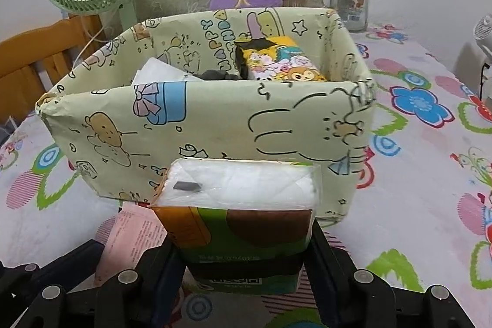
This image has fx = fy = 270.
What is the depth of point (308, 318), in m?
0.121
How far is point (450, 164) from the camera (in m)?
0.184
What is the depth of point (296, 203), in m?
0.078
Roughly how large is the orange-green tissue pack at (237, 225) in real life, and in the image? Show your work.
True size ~ 4.9 cm
Opposite edges: (160, 219), (310, 231)
Size in pixels = sqrt((310 - 160)**2 + (231 - 219)**2) = 150 px
